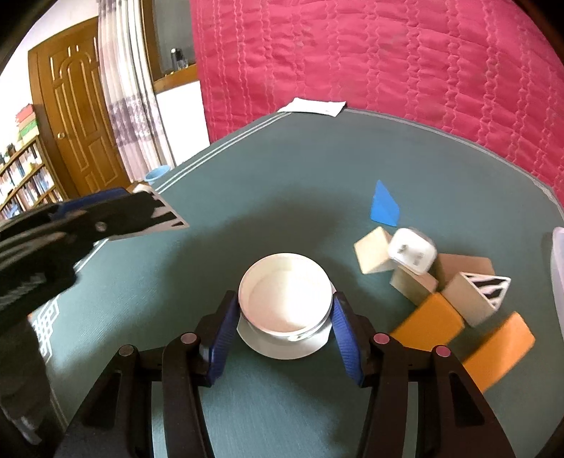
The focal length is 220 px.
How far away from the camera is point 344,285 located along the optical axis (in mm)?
147

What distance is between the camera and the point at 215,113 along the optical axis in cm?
74.8

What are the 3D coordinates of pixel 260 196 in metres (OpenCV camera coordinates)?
(-0.023, -0.035, 0.232)

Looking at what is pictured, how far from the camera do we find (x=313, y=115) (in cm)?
44.2

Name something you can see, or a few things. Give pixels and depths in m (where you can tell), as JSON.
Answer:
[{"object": "white lid", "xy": [283, 345], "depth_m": 0.107}, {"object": "white plug adapter", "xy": [411, 250], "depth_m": 0.119}, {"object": "blue wedge", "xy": [385, 207], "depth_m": 0.175}, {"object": "striped prism", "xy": [476, 293]}, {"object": "white round jar", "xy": [286, 298], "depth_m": 0.115}]

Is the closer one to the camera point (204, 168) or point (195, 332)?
point (195, 332)

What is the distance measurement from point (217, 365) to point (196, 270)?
0.366 feet

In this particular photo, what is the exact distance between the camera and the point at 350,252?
16.7 cm

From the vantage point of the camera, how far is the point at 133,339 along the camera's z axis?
12.3 cm

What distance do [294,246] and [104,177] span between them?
7.746ft

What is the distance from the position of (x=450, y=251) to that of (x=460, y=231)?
0.04m

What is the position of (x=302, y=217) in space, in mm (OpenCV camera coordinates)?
(19, -10, 202)

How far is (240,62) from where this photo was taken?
0.55m

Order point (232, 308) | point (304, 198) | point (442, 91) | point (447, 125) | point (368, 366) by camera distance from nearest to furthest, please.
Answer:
point (368, 366)
point (232, 308)
point (304, 198)
point (442, 91)
point (447, 125)

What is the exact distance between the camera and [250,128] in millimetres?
409

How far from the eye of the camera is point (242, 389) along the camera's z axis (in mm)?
101

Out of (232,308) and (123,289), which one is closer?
(232,308)

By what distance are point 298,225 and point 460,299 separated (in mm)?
148
